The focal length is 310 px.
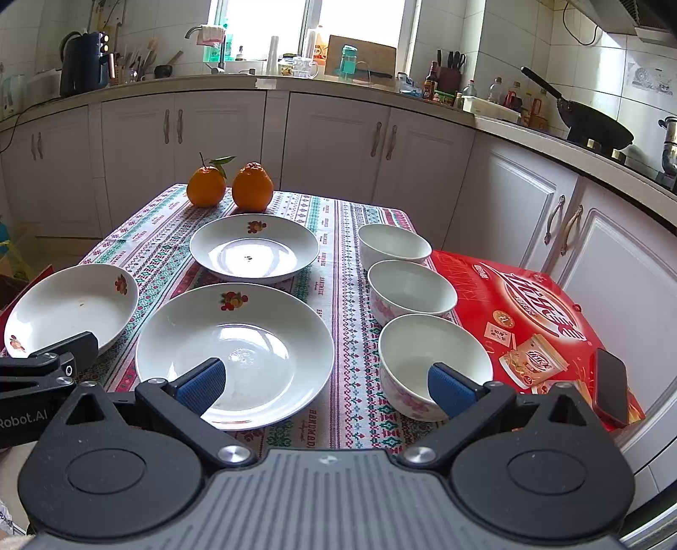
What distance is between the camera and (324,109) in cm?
103.8

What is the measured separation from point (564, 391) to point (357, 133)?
1205 millimetres

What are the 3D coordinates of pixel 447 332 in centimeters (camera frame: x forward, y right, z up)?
(30.2, 12.1, -4.3)

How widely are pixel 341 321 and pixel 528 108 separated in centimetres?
156.0

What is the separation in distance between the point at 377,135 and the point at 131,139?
102.0cm

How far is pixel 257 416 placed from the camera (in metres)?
0.237

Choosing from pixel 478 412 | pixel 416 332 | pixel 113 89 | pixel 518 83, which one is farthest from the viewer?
pixel 518 83

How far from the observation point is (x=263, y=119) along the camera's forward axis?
3.442 ft

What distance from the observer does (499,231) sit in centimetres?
94.6

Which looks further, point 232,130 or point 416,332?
point 232,130

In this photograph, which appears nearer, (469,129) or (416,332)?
(416,332)

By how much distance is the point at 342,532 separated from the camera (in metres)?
0.038

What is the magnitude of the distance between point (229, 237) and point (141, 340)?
0.830 feet

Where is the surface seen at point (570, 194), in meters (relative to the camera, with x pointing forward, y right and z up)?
(0.597, 0.616, 0.243)

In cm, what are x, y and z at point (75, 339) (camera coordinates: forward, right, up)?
(12.3, -13.1, -2.6)

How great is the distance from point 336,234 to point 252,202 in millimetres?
169

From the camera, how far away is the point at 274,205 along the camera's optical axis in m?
0.623

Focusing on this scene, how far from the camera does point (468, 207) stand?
116.8 centimetres

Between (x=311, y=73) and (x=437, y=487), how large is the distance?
1.385 m

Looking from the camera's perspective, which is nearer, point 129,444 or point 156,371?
point 129,444

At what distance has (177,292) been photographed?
1.178 feet

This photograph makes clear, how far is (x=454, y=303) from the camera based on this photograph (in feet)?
1.088

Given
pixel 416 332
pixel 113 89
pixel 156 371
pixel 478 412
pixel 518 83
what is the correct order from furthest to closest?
1. pixel 518 83
2. pixel 113 89
3. pixel 416 332
4. pixel 156 371
5. pixel 478 412
